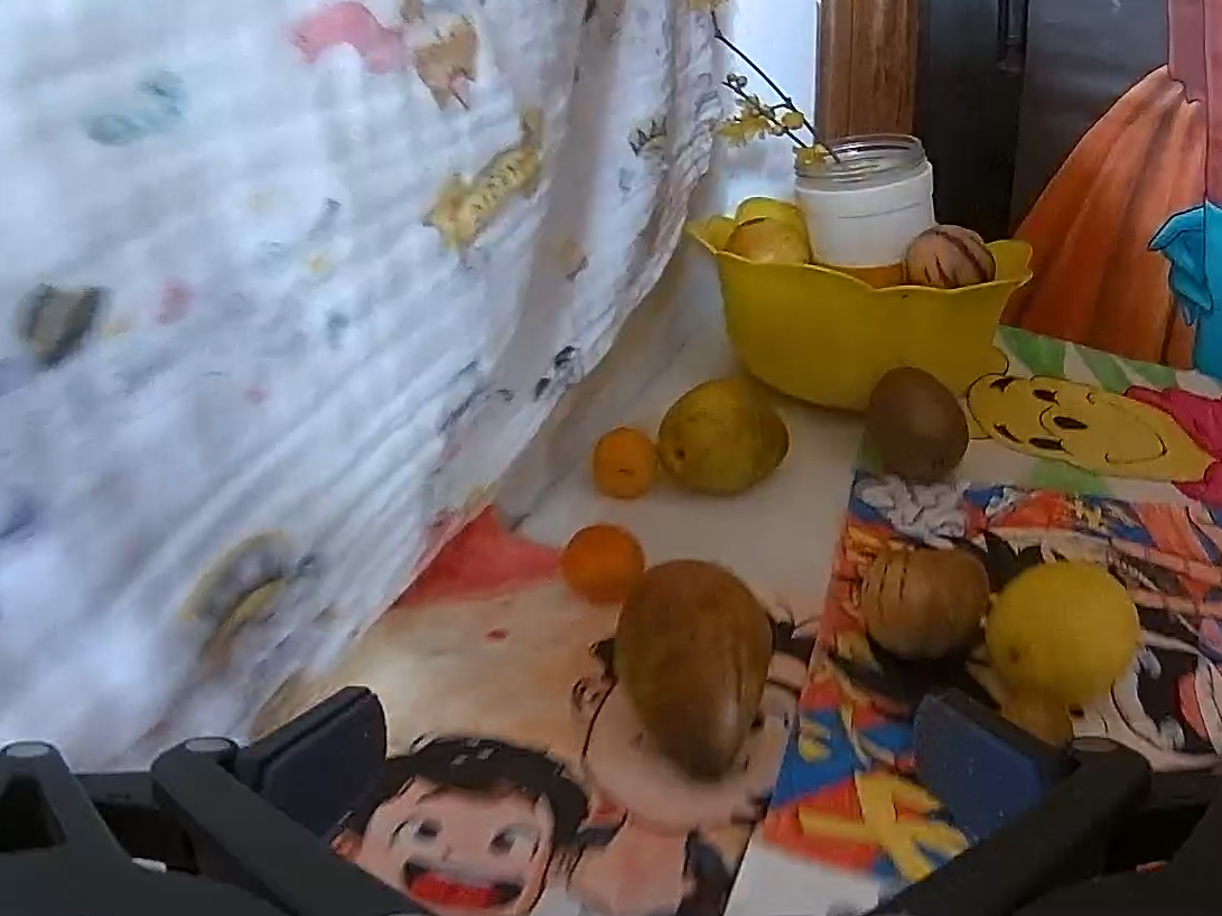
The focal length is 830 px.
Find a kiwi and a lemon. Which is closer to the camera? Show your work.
Kiwi: pixel (913, 417), depth: about 40.3 cm
Lemon: pixel (1063, 628), depth: about 25.8 cm
Comparison: 25.8 < 40.3
Closer: lemon
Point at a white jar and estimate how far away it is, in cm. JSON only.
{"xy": [869, 194], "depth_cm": 42.3}
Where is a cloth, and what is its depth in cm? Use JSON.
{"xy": [235, 108], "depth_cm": 13.6}
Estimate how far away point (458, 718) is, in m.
0.28
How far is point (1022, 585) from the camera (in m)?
0.27
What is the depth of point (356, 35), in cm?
16.0
